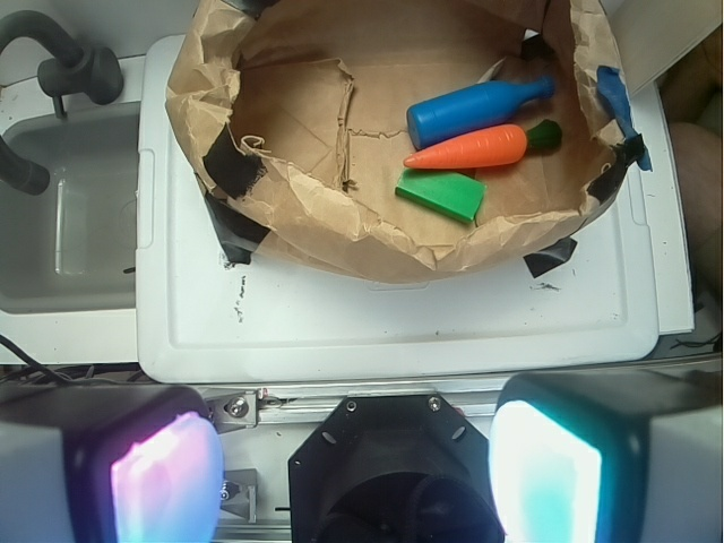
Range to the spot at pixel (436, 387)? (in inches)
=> Around 10.8 inches.
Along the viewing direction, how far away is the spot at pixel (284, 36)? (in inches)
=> Around 11.3 inches.
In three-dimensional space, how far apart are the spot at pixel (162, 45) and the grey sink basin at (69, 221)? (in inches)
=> Around 7.2 inches.
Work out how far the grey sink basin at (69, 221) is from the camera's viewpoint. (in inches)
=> Around 13.3 inches.
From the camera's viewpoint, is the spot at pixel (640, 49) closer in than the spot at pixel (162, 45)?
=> Yes.
